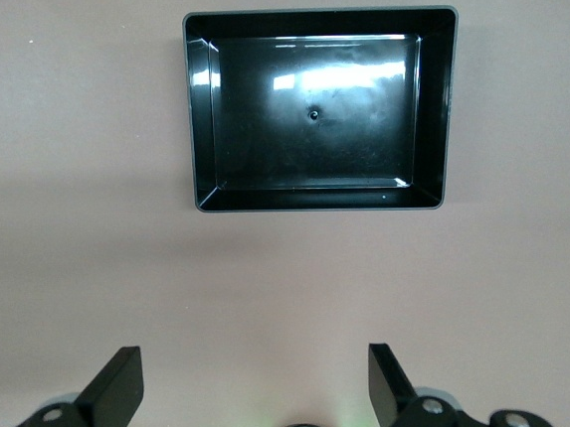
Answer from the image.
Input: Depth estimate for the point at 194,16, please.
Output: 45.6 cm.
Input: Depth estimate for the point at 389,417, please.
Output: 12.0 cm.
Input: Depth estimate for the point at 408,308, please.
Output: 63.8 cm.
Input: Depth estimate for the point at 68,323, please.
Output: 65.9 cm.
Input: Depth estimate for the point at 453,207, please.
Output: 59.6 cm.
